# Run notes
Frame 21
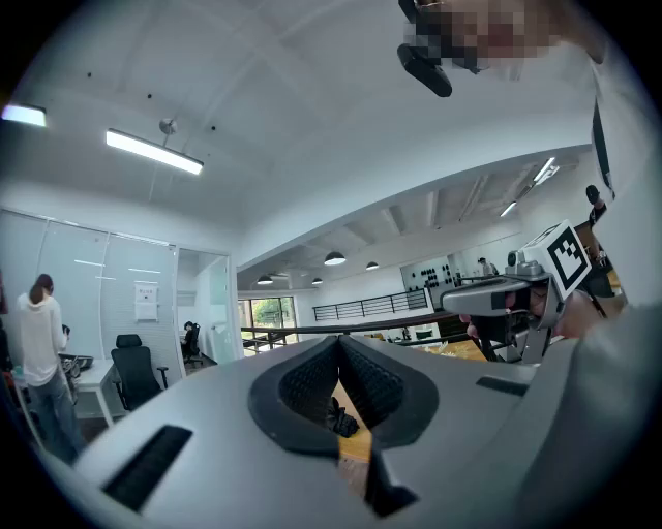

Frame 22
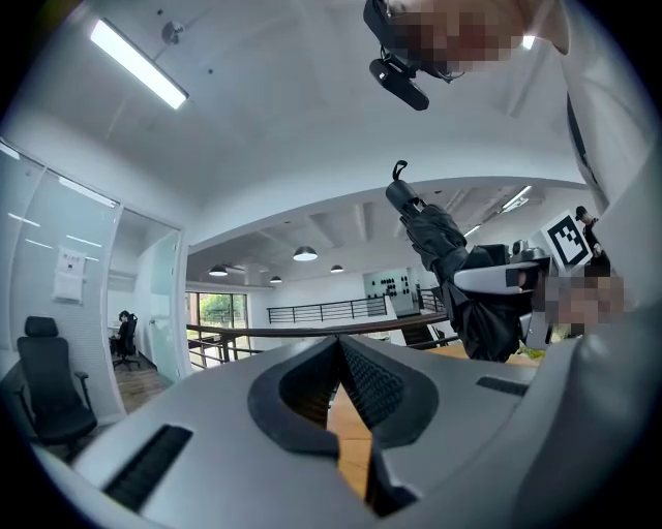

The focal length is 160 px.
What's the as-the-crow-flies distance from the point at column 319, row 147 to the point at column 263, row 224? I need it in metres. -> 1.1
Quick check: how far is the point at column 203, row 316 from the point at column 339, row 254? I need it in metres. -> 6.1
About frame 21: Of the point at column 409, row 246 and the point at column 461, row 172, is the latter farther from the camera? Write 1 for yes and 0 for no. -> 0
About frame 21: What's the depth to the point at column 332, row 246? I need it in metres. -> 6.2
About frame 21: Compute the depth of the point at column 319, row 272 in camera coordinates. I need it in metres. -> 8.2
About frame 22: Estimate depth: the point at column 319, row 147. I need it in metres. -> 1.5
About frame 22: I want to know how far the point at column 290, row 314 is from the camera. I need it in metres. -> 7.1
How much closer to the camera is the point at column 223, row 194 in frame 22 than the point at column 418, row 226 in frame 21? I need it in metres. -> 4.2
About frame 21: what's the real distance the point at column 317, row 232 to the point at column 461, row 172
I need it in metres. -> 1.7
